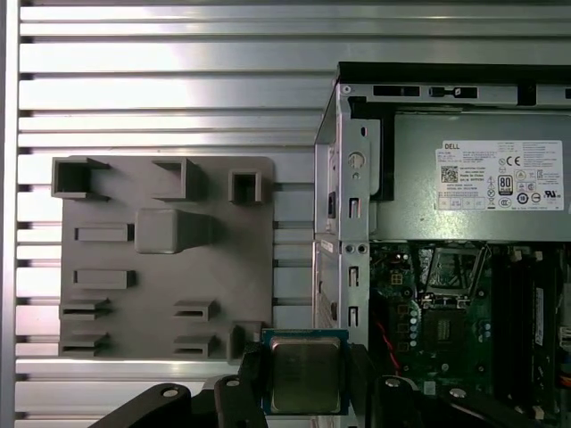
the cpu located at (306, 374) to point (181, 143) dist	29.2 centimetres
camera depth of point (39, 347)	36.6 centimetres
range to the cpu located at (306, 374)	14.7 centimetres
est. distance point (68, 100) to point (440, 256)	42.0 centimetres
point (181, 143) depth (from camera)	37.1 centimetres
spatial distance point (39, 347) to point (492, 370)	46.5 centimetres
